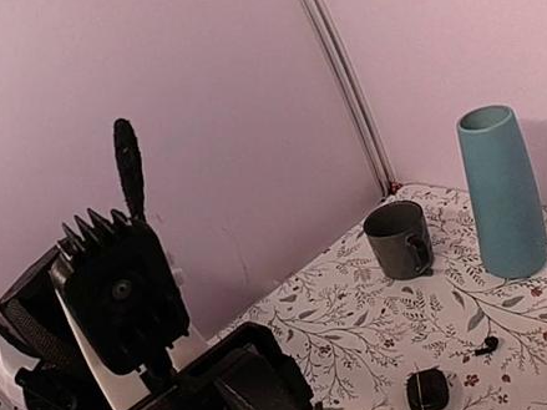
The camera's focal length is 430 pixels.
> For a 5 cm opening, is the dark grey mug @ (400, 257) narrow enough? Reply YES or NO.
NO
